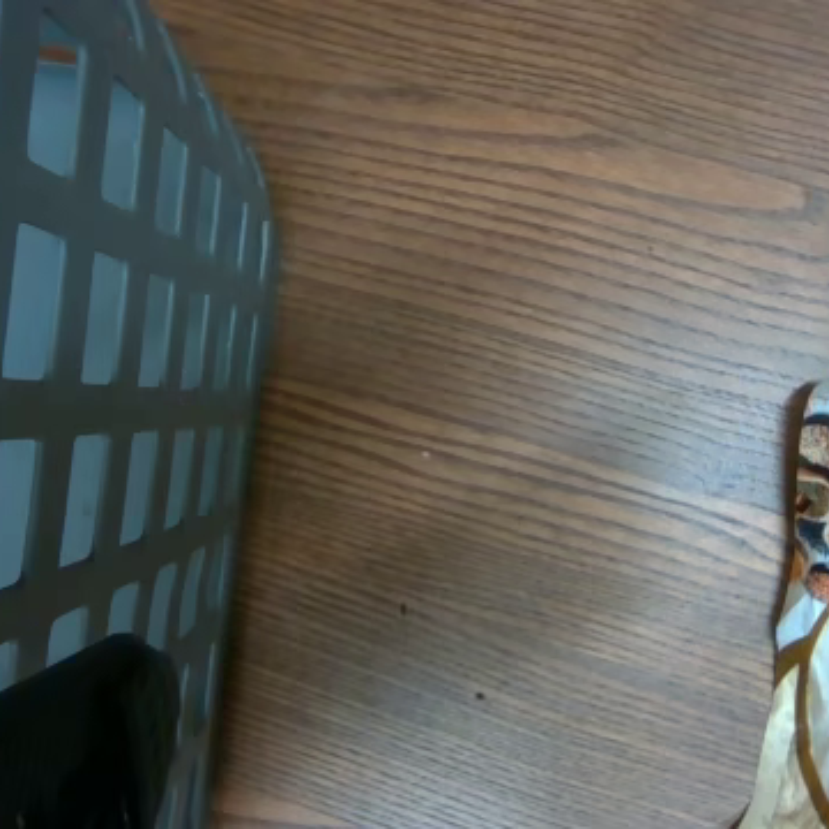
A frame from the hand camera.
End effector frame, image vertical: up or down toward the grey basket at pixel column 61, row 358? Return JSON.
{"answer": "up"}
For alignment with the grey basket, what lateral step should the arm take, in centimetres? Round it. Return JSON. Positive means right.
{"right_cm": -9}
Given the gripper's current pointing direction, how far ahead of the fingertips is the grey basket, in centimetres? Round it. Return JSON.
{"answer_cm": 6}
